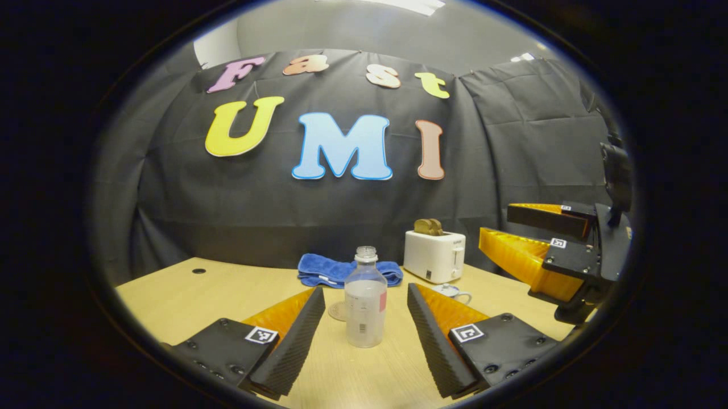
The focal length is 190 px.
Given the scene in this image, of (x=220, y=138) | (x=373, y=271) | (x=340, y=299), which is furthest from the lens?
(x=220, y=138)

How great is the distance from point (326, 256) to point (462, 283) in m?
0.50

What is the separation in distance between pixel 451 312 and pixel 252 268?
74.1 cm

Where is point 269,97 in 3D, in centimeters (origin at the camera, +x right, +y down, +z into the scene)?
(-46.0, -61.8, 63.3)

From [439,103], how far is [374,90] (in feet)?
1.24

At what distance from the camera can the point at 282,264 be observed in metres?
0.64

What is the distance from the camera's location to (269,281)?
1.650 ft

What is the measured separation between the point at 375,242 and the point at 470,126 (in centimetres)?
86.8

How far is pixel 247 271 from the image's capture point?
550 mm

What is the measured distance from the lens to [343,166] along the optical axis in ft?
2.17

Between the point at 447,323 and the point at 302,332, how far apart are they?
84mm

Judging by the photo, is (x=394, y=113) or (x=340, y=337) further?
(x=394, y=113)

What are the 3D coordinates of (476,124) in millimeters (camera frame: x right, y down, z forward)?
(646, -561, 789)

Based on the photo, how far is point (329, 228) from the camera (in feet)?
2.15

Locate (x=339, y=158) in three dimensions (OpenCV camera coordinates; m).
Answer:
(-0.095, -0.223, 0.661)

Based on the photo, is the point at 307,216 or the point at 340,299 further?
the point at 307,216

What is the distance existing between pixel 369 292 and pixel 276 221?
0.53 m

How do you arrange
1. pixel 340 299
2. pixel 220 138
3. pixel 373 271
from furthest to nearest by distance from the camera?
pixel 220 138, pixel 340 299, pixel 373 271

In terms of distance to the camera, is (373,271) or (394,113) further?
(394,113)

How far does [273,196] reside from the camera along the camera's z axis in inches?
24.95

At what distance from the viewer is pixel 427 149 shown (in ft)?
2.44

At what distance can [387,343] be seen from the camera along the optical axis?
24.2 cm

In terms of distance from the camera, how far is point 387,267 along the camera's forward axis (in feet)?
1.97
